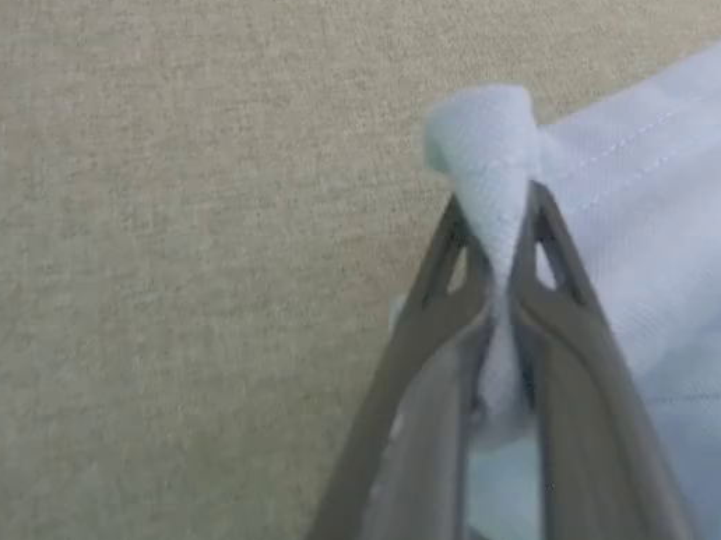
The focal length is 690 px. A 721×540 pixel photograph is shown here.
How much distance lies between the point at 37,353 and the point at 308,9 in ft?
0.421

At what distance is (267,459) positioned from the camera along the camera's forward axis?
0.161 metres

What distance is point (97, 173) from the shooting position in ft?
0.609

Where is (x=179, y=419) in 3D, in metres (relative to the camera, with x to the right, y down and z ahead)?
(-0.039, 0.031, 0.163)

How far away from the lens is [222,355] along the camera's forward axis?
0.555 ft

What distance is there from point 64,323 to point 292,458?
60 mm

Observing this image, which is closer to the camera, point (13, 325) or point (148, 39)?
point (13, 325)

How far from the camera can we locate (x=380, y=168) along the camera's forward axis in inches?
7.67

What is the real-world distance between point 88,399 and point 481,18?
16.5 centimetres

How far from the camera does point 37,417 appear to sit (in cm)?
16.0

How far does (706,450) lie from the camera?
0.144 m

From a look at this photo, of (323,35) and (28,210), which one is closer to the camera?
(28,210)

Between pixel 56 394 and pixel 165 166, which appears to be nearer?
pixel 56 394

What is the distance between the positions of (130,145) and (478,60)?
0.109 meters

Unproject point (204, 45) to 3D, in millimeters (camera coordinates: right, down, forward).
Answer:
(-48, -69, 210)

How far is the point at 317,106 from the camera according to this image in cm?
20.2

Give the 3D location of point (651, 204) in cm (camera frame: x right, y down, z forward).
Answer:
(6.0, -1.3, 13.4)

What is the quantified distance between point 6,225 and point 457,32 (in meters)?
0.143

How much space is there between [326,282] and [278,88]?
0.211 ft

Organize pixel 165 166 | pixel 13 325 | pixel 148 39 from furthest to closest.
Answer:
pixel 148 39
pixel 165 166
pixel 13 325

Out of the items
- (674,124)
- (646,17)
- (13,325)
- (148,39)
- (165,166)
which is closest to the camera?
(674,124)

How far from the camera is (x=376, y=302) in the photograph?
17.8 cm

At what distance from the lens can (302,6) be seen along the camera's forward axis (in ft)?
0.725
